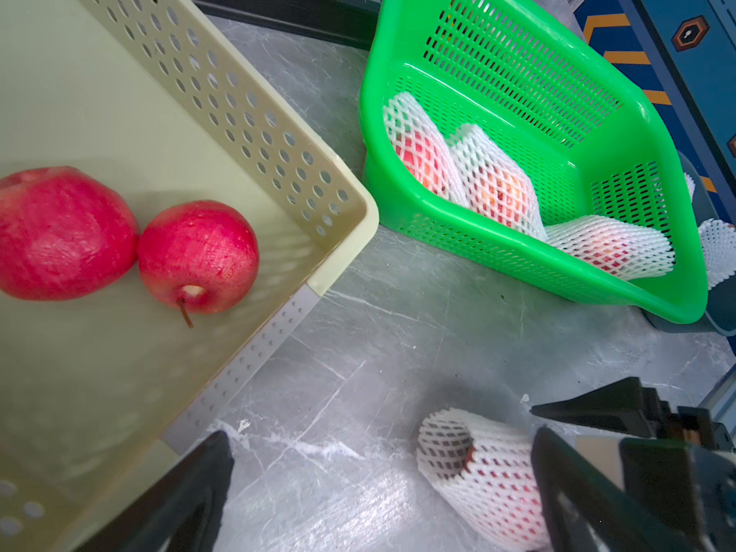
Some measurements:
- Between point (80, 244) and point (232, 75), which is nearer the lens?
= point (80, 244)
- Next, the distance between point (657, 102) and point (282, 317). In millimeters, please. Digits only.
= 770
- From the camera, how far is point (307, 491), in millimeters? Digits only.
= 205
